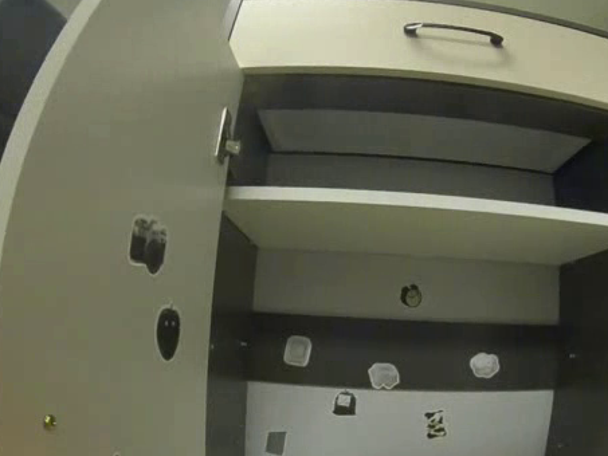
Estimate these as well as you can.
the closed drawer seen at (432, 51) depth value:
42.5 centimeters
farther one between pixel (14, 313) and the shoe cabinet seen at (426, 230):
the shoe cabinet seen at (426, 230)
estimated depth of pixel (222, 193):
41.9 centimeters
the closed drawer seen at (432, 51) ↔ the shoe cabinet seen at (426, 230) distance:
22.8 centimeters
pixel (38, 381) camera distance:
14.6 centimeters
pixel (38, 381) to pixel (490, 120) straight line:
53.6 centimeters
